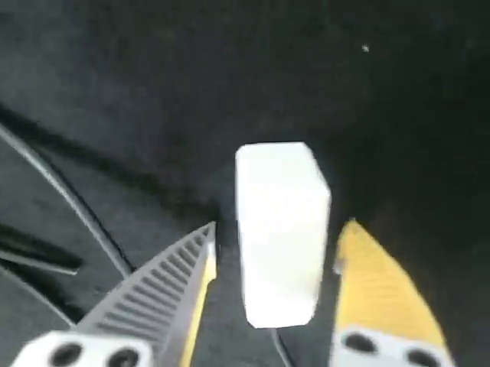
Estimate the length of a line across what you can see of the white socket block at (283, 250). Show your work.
Real span: about 5.9 cm
Edges: (283, 142), (283, 326)
Span in pixels = 326 - 142 = 184 px
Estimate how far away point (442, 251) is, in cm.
12.5
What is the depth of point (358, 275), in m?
0.096
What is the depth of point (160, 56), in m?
0.099
